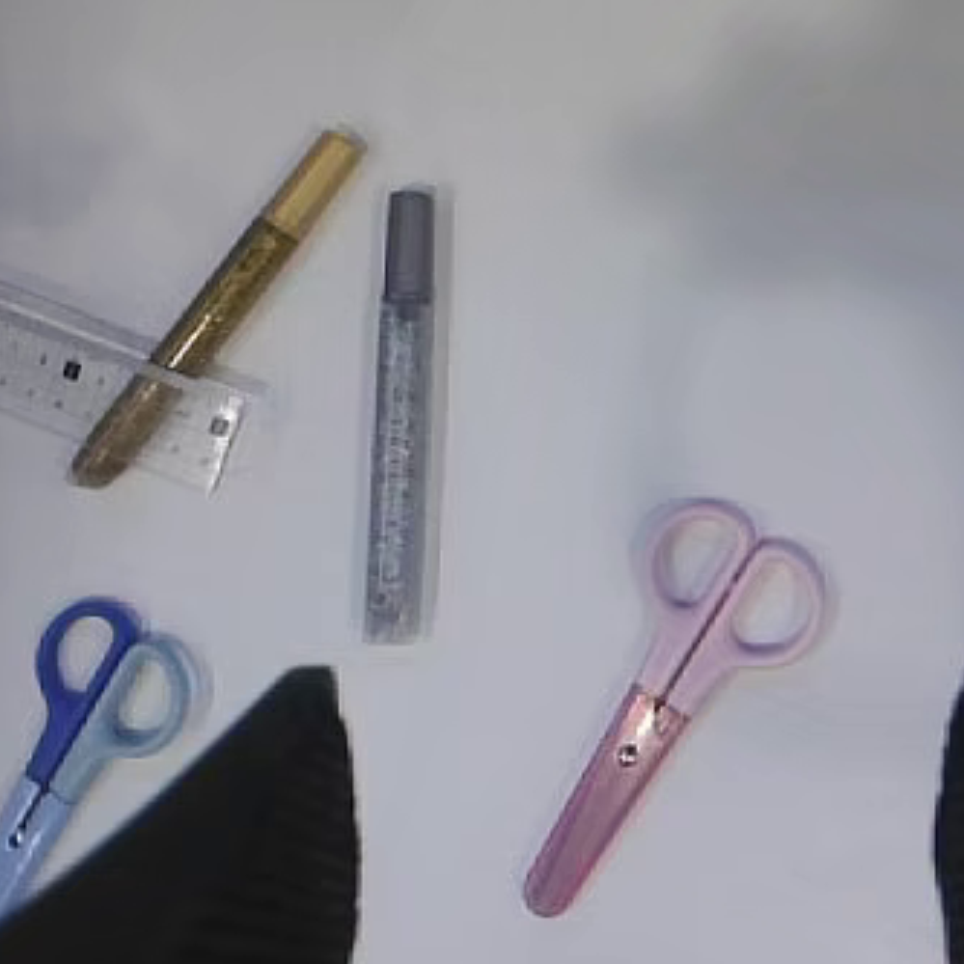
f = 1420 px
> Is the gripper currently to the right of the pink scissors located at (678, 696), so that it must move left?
no
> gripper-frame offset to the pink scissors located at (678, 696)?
1.5 cm to the right, 16.0 cm down, 22.0 cm forward
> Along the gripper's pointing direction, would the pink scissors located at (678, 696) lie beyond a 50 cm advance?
no
